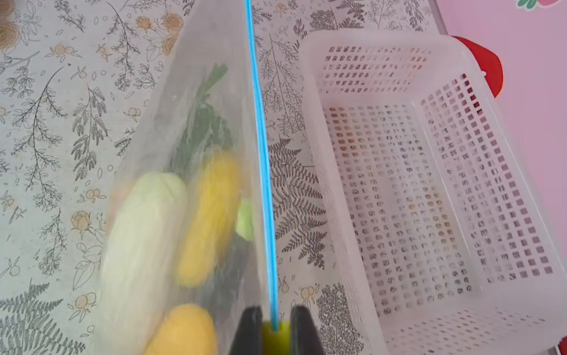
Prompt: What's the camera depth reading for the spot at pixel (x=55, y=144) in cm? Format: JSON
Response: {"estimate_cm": 39.3}

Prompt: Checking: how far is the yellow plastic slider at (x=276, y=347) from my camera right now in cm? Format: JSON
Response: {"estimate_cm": 9.5}

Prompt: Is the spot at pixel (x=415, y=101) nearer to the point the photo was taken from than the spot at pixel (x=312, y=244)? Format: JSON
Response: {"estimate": false}

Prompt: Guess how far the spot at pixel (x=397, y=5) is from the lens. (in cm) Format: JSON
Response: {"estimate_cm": 64.6}

